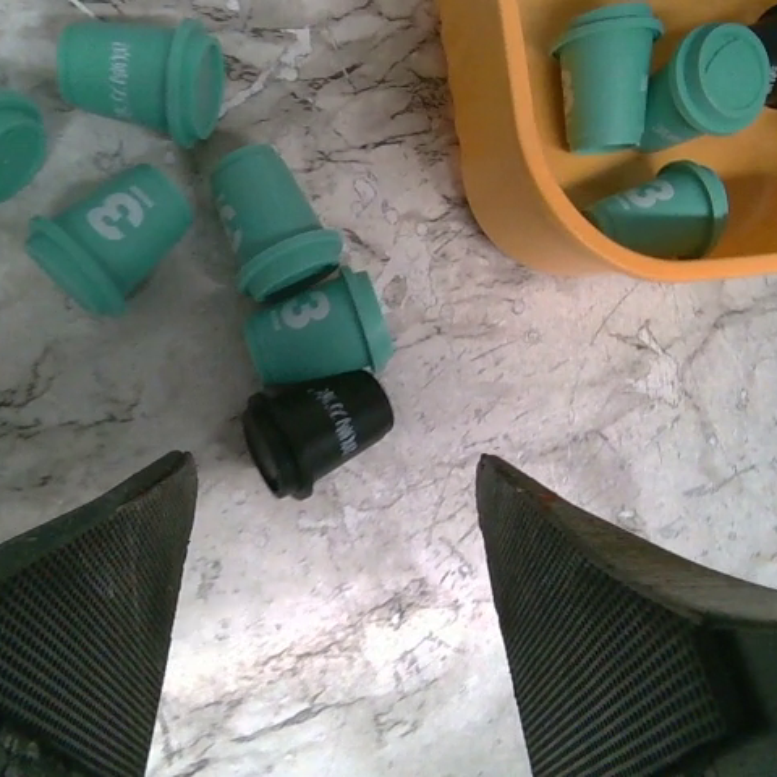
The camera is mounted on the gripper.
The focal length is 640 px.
### Is the black cup-shaped capsule at (311, 428) less than 0.8 inches from where the fingers end?
No.

